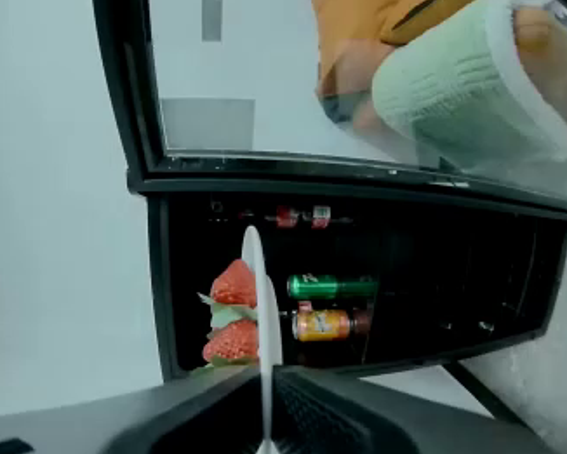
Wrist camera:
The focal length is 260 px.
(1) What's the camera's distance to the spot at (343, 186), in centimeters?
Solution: 33.3
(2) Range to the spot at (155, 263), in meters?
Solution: 0.350
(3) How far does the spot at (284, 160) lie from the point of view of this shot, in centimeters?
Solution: 31.8
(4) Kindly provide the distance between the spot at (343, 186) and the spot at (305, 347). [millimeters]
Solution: 382
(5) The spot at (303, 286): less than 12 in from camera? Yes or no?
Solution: No
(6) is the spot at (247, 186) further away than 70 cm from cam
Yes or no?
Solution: No
